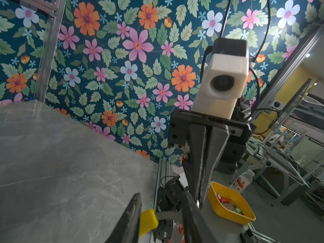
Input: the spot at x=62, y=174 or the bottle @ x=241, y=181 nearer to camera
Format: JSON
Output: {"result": "spot at x=62, y=174"}
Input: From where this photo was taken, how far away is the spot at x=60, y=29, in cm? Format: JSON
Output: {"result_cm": 64.0}
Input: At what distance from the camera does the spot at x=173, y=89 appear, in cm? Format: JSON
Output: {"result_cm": 69.7}
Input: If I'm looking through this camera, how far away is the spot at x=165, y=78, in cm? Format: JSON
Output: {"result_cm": 68.2}
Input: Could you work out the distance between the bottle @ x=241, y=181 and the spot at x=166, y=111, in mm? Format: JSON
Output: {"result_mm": 627}
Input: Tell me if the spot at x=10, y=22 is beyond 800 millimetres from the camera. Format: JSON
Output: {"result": false}
